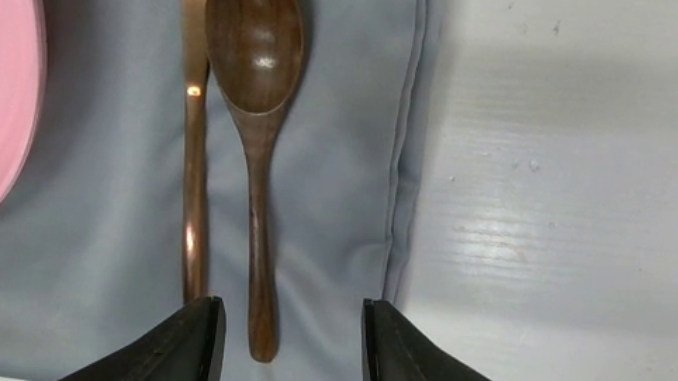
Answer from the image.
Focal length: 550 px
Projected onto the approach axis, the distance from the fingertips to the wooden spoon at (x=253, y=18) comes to 0.078 m.
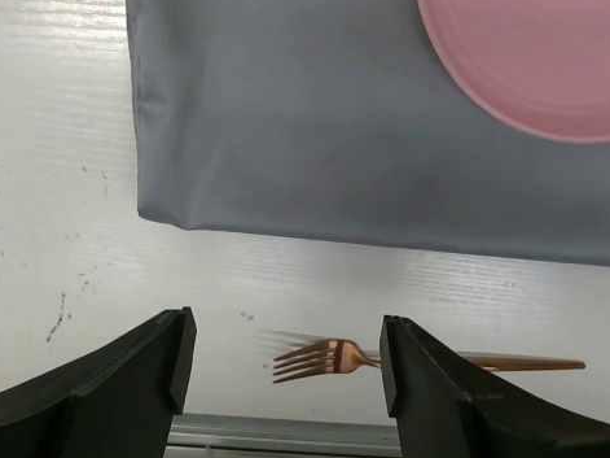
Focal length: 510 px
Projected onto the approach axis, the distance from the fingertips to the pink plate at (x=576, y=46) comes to 0.176 m.
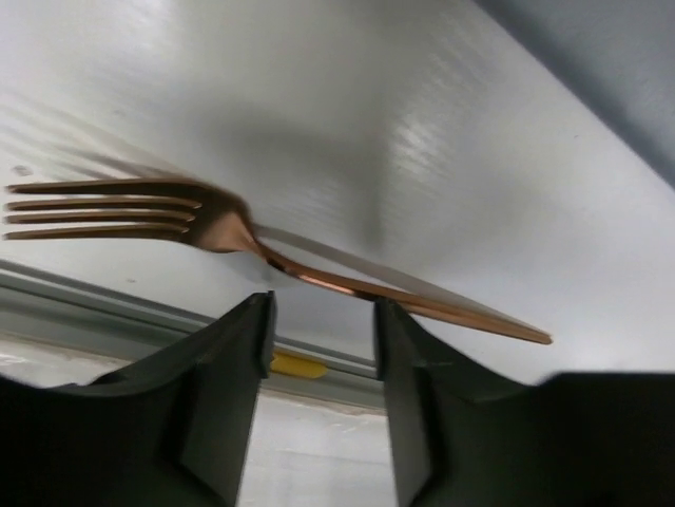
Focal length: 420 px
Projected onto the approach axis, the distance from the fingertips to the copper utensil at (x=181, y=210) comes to 0.005 m.
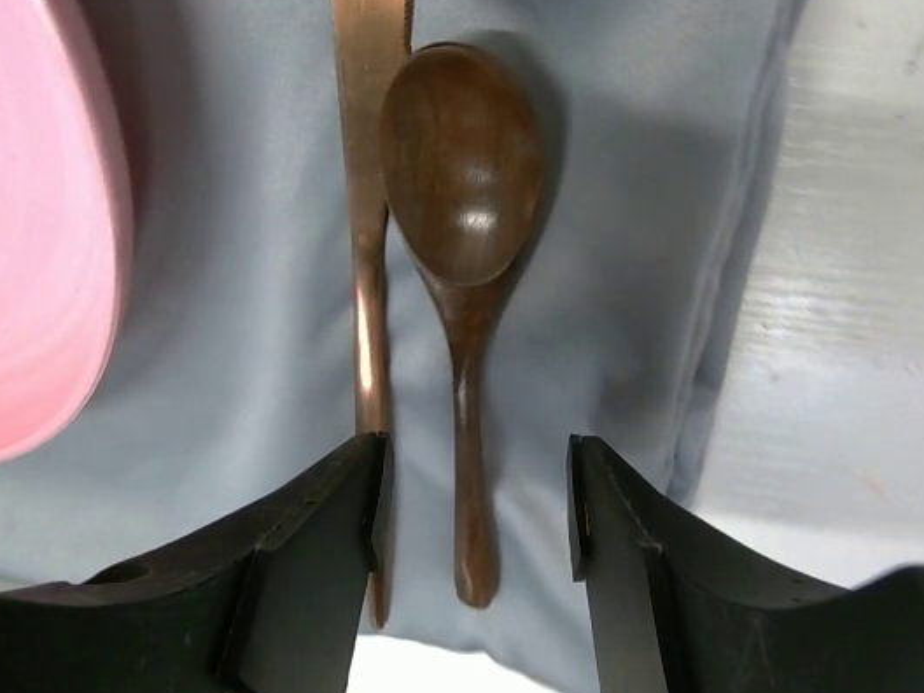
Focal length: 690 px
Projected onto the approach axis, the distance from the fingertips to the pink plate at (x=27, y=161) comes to 0.052 m.
